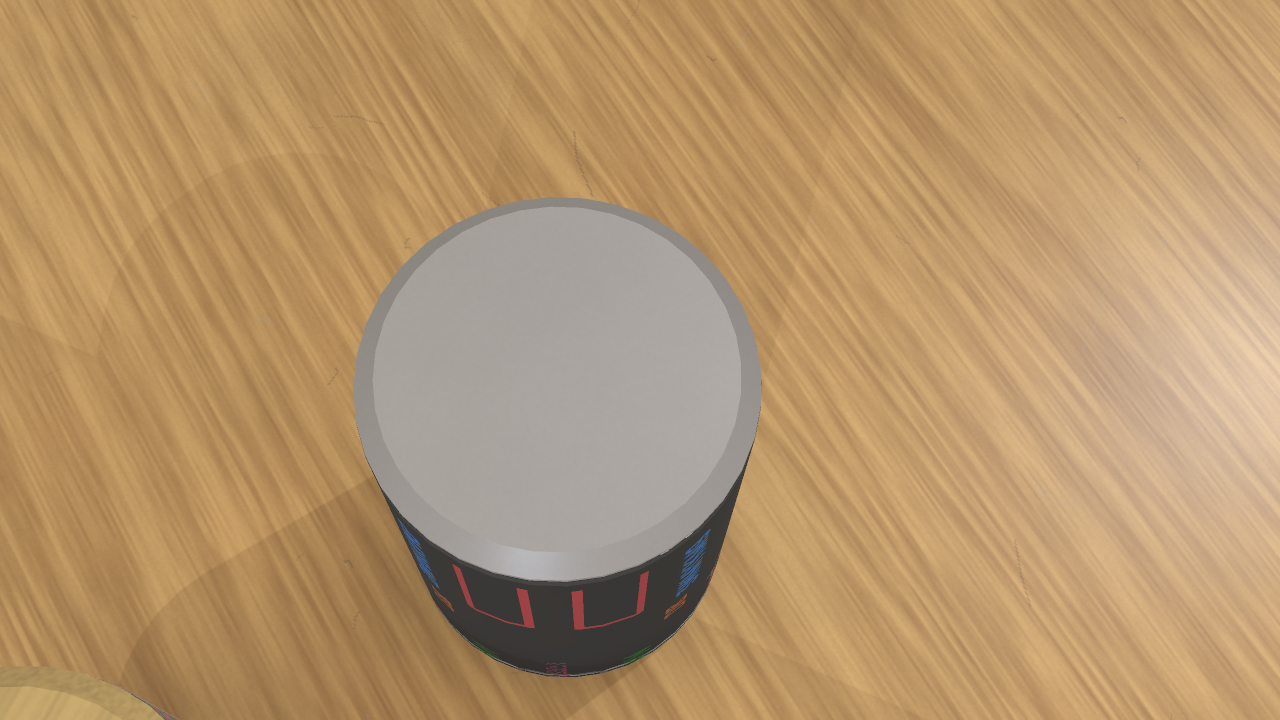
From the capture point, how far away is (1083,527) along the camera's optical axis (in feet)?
1.26

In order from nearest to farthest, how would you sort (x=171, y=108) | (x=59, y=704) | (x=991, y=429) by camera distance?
(x=59, y=704) < (x=991, y=429) < (x=171, y=108)

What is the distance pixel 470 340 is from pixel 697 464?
0.05 metres

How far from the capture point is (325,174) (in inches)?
16.28

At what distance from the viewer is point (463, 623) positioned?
34.0 centimetres

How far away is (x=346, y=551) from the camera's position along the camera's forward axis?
0.38 m

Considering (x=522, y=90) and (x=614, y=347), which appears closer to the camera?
(x=614, y=347)

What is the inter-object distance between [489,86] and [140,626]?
16.8 cm

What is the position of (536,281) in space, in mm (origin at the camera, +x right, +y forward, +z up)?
(-19, 284, 14)

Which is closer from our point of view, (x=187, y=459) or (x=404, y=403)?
(x=404, y=403)

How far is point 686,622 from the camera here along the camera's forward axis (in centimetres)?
37.3

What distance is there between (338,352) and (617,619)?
125mm

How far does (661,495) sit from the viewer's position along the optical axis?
270 millimetres

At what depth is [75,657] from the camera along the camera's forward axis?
0.37m

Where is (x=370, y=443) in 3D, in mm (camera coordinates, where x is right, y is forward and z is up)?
(-48, 275, -15)

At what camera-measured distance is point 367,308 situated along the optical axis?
0.40 m
